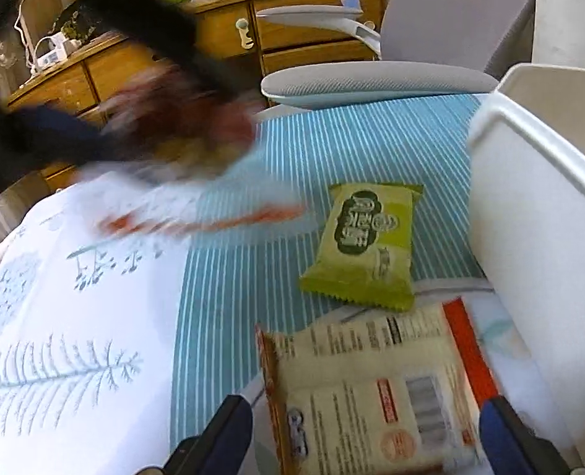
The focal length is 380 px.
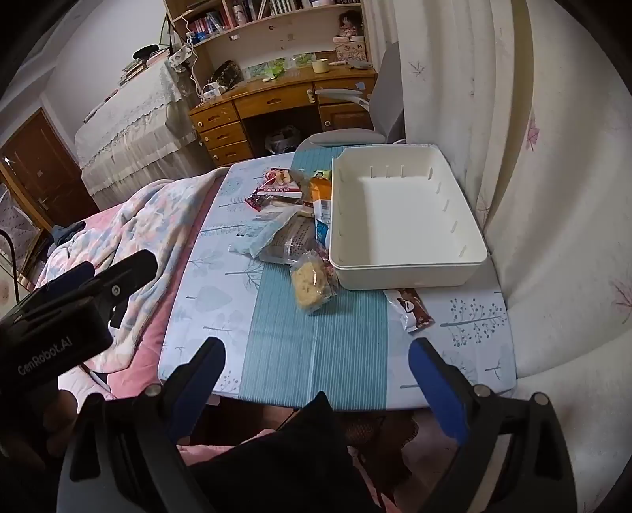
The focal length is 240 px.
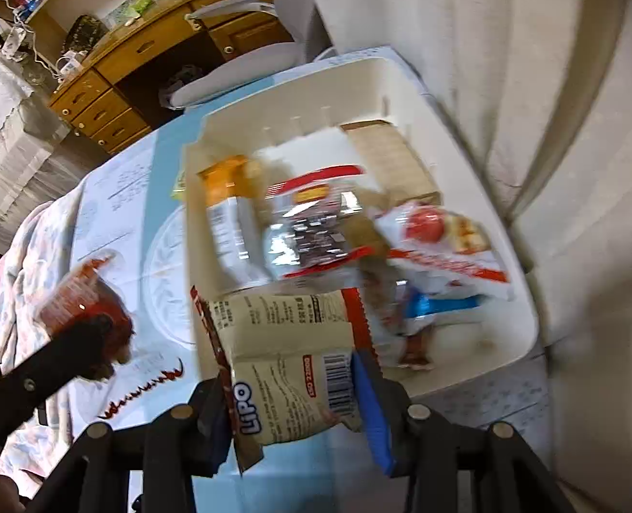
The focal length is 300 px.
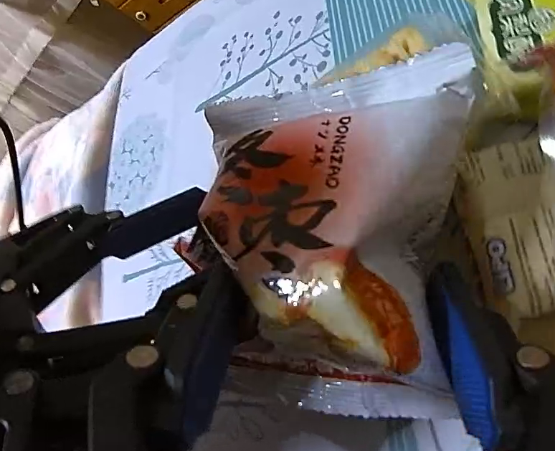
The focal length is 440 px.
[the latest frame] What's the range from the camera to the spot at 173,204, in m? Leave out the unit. 0.201
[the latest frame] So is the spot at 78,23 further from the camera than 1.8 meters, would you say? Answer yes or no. No.
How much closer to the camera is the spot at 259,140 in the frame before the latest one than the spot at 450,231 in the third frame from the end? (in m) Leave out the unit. 0.086
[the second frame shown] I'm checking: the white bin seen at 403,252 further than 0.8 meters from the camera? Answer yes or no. No.
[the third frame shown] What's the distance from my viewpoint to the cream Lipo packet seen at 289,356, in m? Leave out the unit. 0.102
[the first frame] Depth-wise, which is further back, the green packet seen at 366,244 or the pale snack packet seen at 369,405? green packet
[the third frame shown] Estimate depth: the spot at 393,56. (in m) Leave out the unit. 0.380
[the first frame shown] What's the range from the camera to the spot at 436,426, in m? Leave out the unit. 0.109
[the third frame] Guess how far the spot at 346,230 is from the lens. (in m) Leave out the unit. 0.218
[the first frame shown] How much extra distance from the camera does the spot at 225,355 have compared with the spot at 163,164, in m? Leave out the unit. 0.049
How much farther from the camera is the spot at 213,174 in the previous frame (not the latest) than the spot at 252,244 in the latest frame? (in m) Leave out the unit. 0.166
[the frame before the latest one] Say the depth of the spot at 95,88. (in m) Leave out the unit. 0.866
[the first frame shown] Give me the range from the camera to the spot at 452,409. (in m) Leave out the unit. 0.113
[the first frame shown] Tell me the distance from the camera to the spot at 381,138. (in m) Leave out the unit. 0.263
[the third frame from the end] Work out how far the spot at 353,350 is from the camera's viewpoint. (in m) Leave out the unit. 0.352
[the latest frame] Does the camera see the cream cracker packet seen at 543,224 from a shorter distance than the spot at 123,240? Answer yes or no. Yes.
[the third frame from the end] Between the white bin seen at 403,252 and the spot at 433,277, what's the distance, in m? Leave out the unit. 0.094
